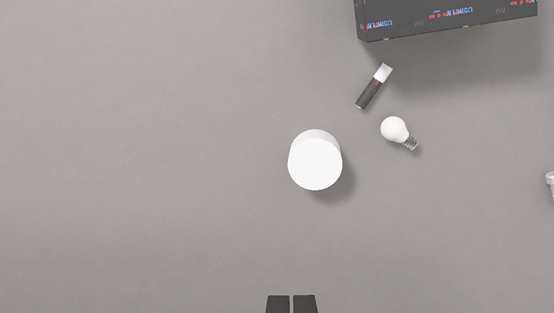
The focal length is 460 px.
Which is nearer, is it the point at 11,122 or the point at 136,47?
the point at 136,47

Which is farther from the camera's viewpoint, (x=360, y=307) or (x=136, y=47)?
(x=360, y=307)

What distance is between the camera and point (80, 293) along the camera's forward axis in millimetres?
511

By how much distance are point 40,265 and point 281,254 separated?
0.269 m

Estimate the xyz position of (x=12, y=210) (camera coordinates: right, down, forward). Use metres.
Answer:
(-0.283, 0.058, 0.488)

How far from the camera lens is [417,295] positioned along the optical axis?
1.564 feet

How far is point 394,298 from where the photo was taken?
1.575ft

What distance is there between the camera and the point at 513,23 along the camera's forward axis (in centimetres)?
39.3

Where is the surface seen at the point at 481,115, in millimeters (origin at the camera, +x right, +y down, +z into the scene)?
(188, -37, 418)

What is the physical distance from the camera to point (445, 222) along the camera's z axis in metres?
0.451

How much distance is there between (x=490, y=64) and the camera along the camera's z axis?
15.91 inches

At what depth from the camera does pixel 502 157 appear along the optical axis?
427 mm

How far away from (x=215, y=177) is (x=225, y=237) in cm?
6.7

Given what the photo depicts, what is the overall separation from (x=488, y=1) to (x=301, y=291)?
0.327 m

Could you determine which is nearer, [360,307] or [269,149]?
[269,149]

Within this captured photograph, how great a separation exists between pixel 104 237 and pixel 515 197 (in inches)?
16.50

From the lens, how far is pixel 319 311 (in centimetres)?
49.2
